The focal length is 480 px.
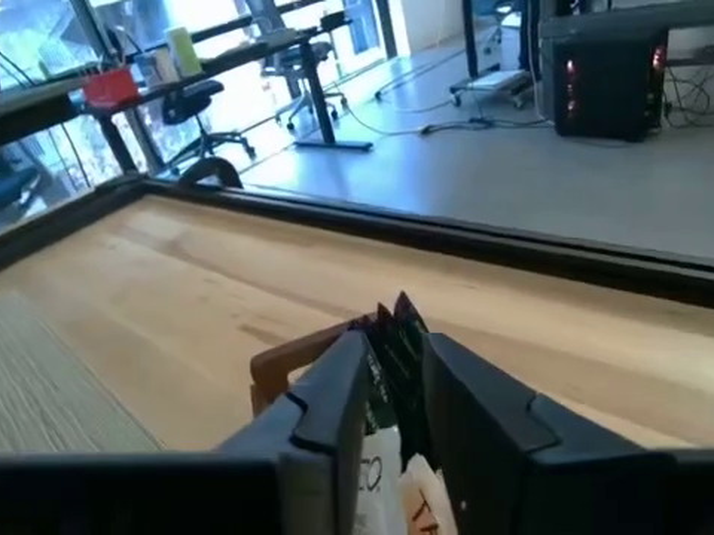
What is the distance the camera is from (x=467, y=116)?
347.4 centimetres

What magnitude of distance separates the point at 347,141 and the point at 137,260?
3.15 m

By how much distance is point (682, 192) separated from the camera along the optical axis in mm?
2043

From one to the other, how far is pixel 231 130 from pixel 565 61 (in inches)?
97.62

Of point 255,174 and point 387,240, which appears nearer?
point 387,240

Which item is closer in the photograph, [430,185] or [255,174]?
[430,185]

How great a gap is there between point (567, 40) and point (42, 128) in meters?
2.50

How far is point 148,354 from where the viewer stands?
0.36 meters

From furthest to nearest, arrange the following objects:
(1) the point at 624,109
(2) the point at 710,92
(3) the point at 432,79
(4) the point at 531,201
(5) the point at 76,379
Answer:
1. (3) the point at 432,79
2. (2) the point at 710,92
3. (1) the point at 624,109
4. (4) the point at 531,201
5. (5) the point at 76,379

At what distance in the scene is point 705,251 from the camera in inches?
65.86

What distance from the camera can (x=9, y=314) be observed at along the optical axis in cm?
47.8

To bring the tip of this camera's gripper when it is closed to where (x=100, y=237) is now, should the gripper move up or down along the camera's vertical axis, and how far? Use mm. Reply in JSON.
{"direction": "up", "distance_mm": 58}

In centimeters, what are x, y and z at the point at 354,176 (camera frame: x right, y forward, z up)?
(-1.4, 303.1, 57.0)

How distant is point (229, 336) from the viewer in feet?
1.19

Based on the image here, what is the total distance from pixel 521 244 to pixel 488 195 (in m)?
2.16

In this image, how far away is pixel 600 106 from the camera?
2563 millimetres

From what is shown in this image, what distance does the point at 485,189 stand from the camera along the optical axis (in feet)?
8.11

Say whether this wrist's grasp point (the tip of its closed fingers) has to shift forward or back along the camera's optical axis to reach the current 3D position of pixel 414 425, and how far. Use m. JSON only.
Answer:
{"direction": "forward", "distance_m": 0.060}

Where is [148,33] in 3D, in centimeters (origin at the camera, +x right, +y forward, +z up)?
(-148.2, 341.4, 166.0)

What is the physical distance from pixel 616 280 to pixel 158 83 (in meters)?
2.58

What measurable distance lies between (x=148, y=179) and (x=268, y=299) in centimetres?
43.6

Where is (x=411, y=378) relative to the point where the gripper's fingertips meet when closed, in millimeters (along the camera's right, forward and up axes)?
(10, 74, -23)

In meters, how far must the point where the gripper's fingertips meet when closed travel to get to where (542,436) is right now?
0.05

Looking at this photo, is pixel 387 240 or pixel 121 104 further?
pixel 121 104

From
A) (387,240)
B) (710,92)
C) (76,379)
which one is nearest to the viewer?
(76,379)

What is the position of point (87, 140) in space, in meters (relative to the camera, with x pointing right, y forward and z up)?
(-1.634, 2.911, 0.769)

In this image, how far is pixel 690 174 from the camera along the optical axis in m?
2.14
